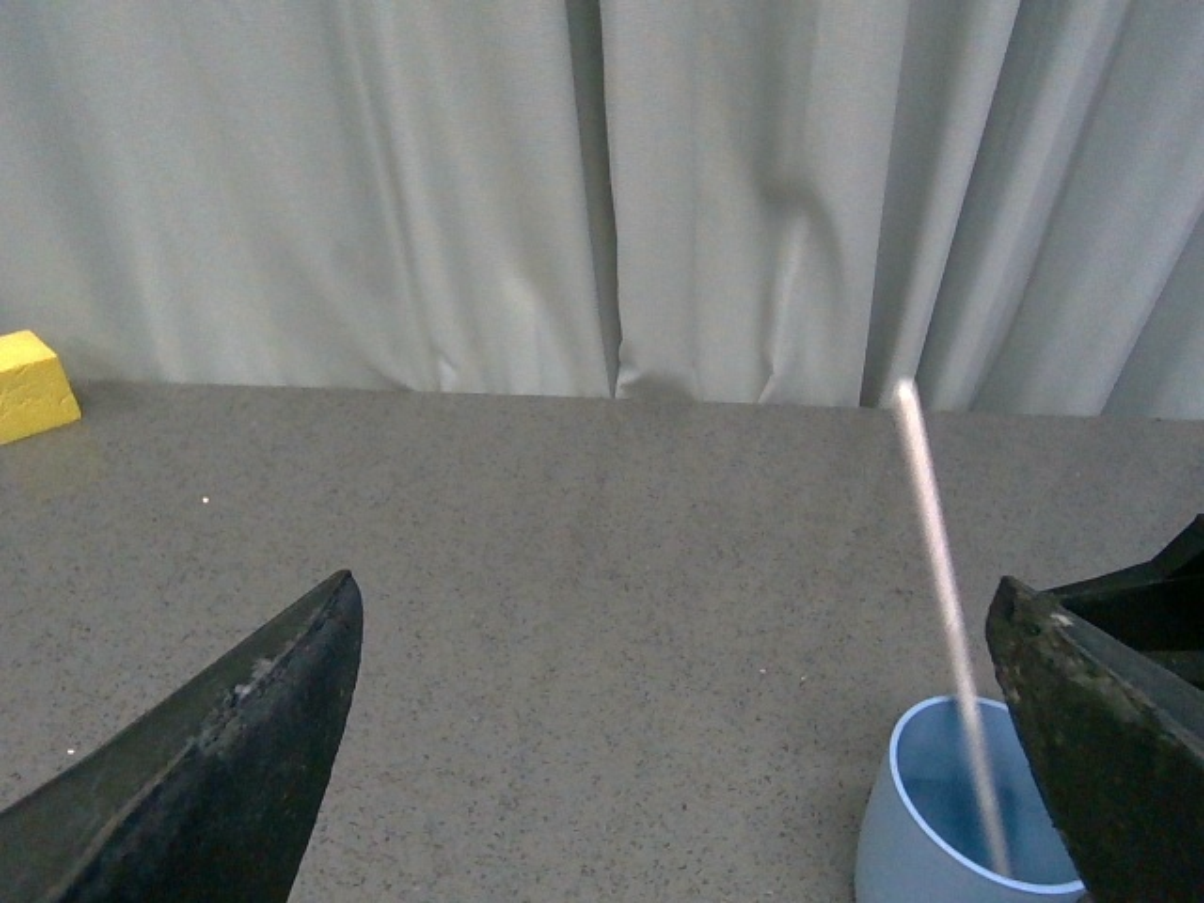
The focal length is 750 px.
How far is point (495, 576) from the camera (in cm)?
49.2
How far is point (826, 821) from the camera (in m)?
0.374
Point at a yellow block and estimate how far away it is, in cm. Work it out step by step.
Pixel: (31, 384)
Opposite edges: (41, 341), (41, 431)
Span in pixels = 431 − 341 = 90 px
True span ≈ 7.3 cm
Distance from the camera = focal length × true span / span in pixels = 750 × 7.3 / 90 = 60.8 cm
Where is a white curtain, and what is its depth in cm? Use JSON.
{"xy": [473, 187], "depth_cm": 57.4}
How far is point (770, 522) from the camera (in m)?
0.559
